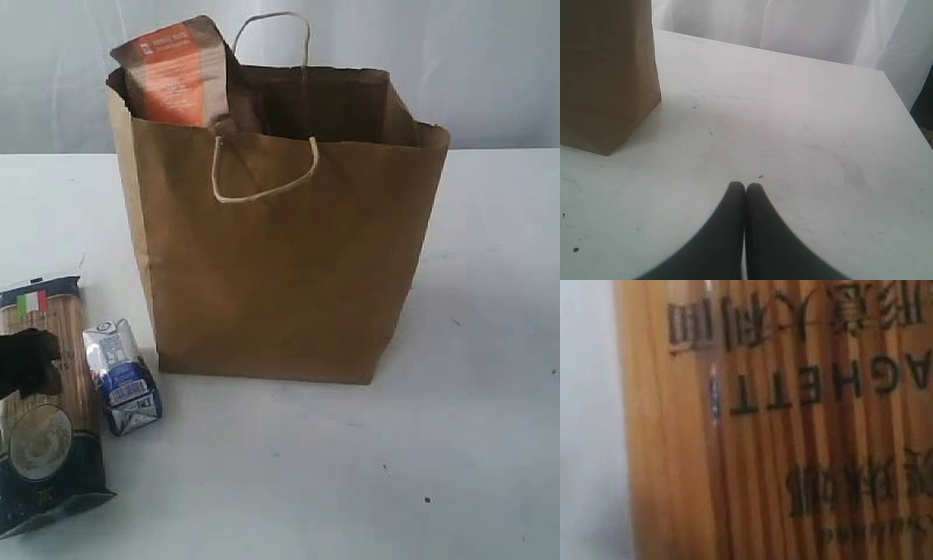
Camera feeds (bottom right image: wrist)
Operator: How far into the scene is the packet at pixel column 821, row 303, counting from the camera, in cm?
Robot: About 12.6 centimeters.
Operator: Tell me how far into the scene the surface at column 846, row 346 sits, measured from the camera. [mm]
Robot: About 128 millimeters.
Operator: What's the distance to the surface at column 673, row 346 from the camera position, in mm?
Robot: About 124 millimeters.
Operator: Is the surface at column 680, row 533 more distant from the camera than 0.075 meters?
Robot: Yep.
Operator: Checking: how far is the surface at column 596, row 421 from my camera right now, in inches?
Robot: About 5.5 inches.
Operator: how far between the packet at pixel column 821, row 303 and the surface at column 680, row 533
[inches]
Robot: About 2.1 inches.
